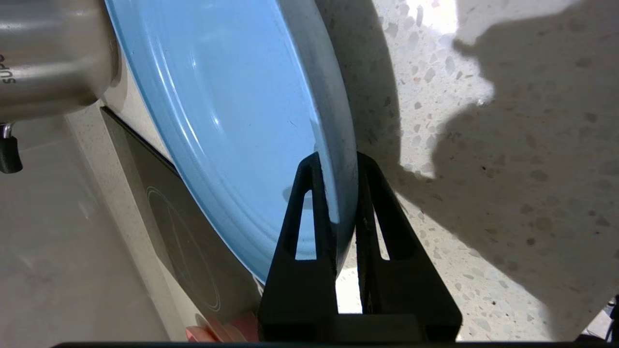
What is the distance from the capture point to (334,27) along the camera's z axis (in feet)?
0.421

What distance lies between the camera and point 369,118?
0.440 ft

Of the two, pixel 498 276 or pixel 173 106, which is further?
pixel 173 106

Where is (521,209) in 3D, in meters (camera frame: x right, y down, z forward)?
(0.069, 0.010, 0.101)

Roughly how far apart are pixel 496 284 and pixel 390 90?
0.275 feet

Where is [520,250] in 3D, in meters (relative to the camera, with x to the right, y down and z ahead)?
(0.072, 0.025, 0.106)

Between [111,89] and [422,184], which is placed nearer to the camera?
[422,184]

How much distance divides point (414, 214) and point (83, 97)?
0.339 metres

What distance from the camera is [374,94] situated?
0.419ft

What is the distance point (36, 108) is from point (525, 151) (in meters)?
0.383

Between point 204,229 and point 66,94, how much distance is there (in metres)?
0.181

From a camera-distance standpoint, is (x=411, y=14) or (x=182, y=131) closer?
(x=411, y=14)

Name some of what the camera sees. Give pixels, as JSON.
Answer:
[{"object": "pot", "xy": [48, 53]}, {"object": "plate", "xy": [232, 120]}]

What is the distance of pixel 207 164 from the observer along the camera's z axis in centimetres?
23.8

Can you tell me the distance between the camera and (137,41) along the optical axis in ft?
0.726

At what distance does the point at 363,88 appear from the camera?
0.428ft

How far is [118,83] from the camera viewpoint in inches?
14.37

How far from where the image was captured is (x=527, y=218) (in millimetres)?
101
